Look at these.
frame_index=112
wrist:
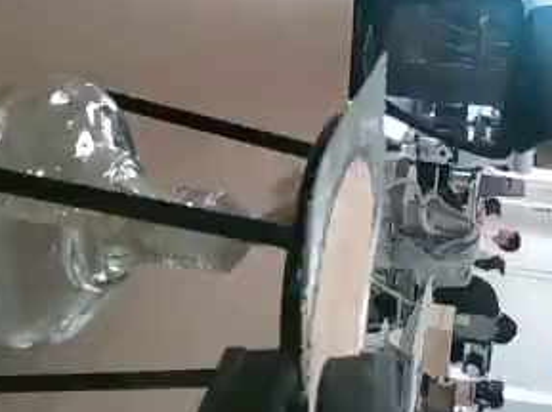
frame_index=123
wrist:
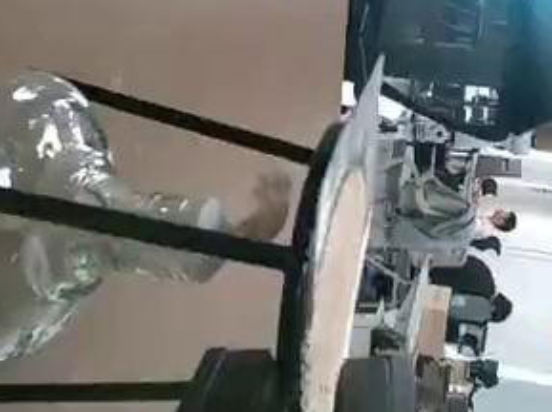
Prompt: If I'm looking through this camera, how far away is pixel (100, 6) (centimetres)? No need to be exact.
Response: 31 centimeters.

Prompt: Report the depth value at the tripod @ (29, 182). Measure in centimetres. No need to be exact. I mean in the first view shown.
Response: 18 centimeters.

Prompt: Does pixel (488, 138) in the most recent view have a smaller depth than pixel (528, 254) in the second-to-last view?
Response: Yes.

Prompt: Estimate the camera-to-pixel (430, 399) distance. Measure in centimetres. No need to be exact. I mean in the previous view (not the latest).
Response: 296 centimeters.

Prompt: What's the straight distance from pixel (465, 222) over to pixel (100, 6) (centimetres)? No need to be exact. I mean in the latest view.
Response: 437 centimeters.

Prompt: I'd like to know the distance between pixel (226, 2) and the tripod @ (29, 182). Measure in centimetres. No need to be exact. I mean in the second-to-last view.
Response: 29 centimeters.

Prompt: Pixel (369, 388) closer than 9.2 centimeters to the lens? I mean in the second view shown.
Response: No.

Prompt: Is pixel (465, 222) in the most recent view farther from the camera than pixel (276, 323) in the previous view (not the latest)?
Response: Yes.

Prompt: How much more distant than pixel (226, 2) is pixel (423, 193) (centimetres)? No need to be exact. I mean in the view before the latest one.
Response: 410 centimeters.

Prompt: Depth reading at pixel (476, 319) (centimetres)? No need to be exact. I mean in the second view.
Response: 273 centimeters.

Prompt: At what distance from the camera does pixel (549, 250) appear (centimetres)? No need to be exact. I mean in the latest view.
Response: 636 centimeters.

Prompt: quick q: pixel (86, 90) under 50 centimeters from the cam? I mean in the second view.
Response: Yes.

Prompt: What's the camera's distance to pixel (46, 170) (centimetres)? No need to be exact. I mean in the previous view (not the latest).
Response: 21 centimeters.

